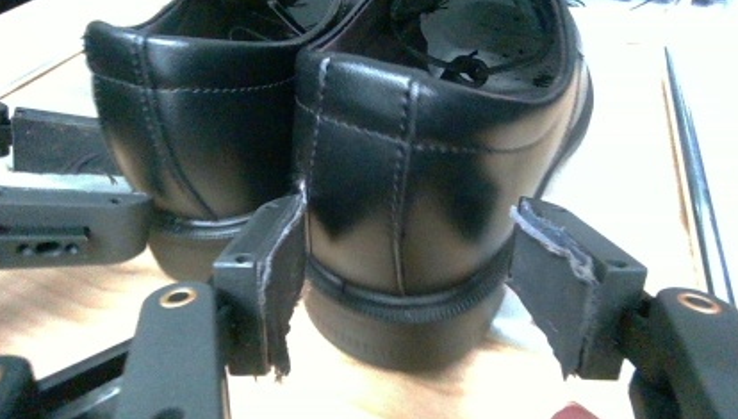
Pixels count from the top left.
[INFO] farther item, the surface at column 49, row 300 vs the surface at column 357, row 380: The surface at column 49, row 300.
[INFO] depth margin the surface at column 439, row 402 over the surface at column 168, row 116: 0.024 m.
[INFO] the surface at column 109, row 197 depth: 0.122 m.
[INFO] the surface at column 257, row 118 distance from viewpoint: 0.124 m.
